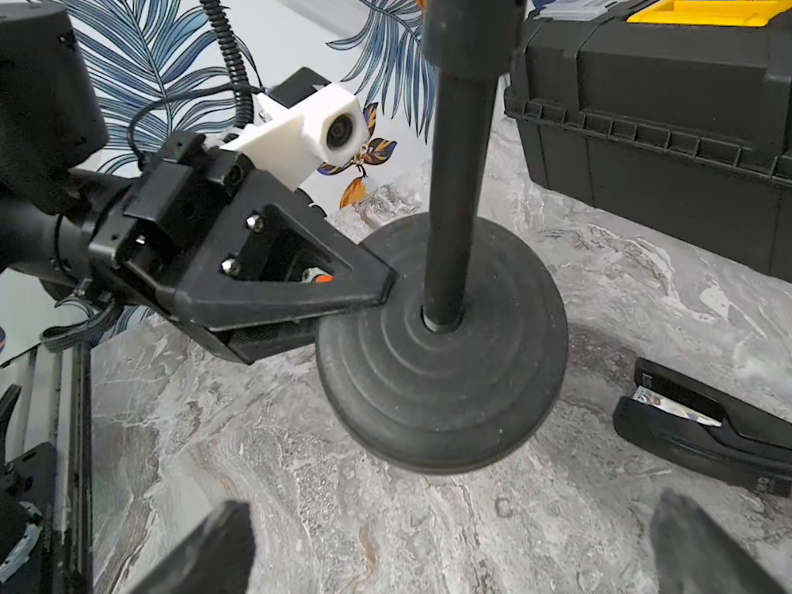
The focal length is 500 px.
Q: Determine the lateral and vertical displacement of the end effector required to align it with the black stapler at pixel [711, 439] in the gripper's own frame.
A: right 5.9 inches, down 5.6 inches
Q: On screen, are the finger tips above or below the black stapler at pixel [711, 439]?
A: below
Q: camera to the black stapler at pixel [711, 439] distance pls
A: 11.8 inches
